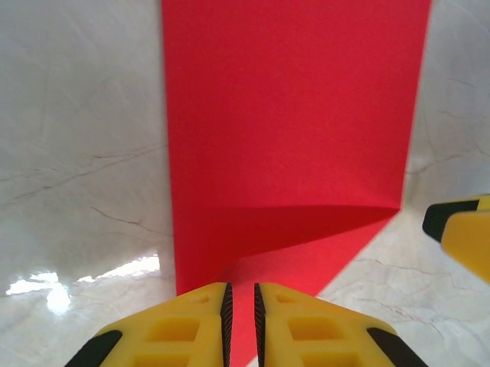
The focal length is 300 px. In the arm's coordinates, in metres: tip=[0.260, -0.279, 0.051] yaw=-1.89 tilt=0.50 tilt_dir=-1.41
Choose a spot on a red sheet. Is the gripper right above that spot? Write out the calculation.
Red sheet: pixel (291, 115)
Going straight down, the gripper lands at: (206, 255)
Error right in the image ≈ 0.037 m
Error up in the image ≈ 0.054 m
Image right, in the arm's axes = (cos(yaw), sin(yaw)) = (cos(-1.89), sin(-1.89)) = (-0.314, -0.949)
Image up, in the arm's axes = (-sin(yaw), cos(yaw)) = (0.949, -0.314)
Move = error right · image right + error up · image up = 0.037 · (-0.314, -0.949) + 0.054 · (0.949, -0.314) = (0.040, -0.052) m
New position = tip + move = (0.260, -0.279) + (0.040, -0.052) = (0.300, -0.331) m
Distance to move = √(0.040² + (-0.052)²) = 0.066 m
Lined up (within 0.02 m)? 0.066 ≥ 0.02, so no
